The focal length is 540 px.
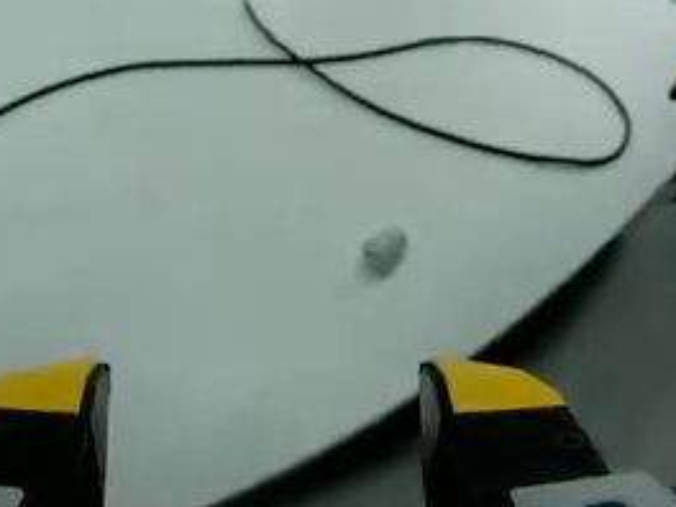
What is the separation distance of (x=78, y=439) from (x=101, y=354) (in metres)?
0.247

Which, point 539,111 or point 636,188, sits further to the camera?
point 539,111

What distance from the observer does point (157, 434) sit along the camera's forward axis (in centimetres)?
28.5

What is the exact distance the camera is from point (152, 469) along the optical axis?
0.271 meters

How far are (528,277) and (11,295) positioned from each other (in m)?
0.365

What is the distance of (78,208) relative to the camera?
0.368m

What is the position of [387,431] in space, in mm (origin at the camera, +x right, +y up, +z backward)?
(31, -107, -311)

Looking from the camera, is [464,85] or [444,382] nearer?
[444,382]

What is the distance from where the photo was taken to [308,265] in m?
0.375

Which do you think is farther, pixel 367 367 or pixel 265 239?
pixel 265 239

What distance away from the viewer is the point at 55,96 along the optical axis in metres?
0.438

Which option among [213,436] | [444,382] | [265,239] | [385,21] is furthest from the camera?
[385,21]

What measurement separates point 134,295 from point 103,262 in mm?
35

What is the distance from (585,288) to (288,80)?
0.331 m

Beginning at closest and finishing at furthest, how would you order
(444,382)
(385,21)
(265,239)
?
(444,382) → (265,239) → (385,21)

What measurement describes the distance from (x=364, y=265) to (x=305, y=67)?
24.2 centimetres

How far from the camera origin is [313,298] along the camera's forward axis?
35.9cm

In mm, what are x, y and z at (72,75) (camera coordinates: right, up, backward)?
(-258, 166, -462)

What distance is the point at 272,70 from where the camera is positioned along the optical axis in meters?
0.509

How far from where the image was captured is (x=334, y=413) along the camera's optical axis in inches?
12.29

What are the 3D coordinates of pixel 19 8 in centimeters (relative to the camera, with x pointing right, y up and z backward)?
(-38.7, 28.3, -52.4)

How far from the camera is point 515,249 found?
0.410m

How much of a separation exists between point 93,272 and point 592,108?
52.8cm
